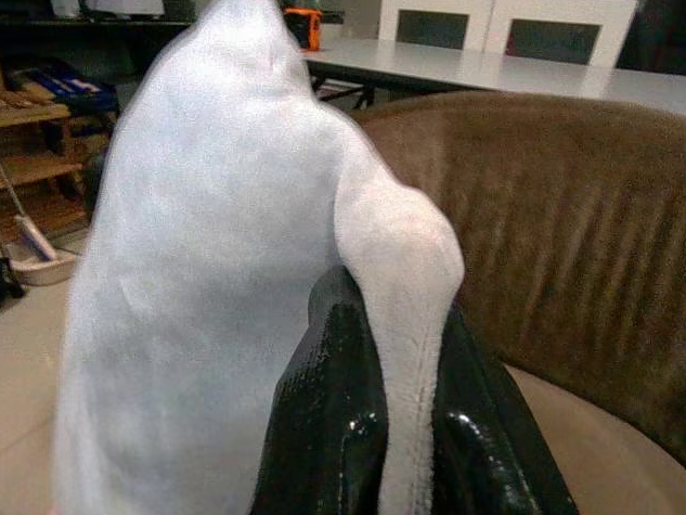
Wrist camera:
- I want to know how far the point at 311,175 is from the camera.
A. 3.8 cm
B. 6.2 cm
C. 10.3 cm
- C
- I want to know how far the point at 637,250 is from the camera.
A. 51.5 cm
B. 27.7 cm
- A
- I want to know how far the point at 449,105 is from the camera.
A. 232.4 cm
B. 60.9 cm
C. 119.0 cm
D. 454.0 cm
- B
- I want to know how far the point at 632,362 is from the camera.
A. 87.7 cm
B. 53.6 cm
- B
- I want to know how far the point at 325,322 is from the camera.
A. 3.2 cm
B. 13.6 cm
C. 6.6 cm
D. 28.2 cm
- C
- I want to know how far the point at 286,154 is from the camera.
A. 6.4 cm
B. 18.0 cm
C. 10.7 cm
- C
